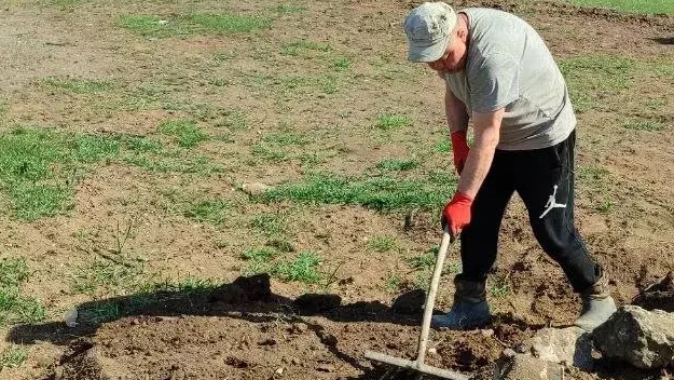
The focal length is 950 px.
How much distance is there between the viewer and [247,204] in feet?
21.7

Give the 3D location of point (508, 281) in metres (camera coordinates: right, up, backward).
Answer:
(0.95, -0.51, -5.21)

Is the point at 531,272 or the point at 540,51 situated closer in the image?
the point at 540,51

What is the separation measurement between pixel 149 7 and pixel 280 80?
6.35m

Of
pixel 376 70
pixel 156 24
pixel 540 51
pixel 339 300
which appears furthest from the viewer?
pixel 156 24

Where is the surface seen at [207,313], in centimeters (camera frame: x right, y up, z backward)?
(-64, -62, -493)

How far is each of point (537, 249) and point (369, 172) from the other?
1.93m

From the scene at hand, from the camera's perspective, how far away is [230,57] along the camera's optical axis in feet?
39.1

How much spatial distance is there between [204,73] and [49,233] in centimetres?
513

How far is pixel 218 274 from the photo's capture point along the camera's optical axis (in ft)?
18.1

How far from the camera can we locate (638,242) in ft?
18.3

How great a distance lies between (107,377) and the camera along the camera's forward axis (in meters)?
4.21

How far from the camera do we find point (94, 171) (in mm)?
7273

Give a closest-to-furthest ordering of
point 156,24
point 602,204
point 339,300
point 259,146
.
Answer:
point 339,300 < point 602,204 < point 259,146 < point 156,24

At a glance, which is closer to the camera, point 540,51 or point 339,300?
point 540,51

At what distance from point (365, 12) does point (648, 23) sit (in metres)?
4.70

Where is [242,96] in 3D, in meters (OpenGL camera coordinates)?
(-0.94, 0.94, -9.85)

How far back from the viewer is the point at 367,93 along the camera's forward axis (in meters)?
9.97

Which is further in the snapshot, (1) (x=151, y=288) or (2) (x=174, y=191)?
(2) (x=174, y=191)

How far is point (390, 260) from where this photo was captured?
559 centimetres

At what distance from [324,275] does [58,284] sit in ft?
4.67

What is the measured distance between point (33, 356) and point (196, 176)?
108 inches

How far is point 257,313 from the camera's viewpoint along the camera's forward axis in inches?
193
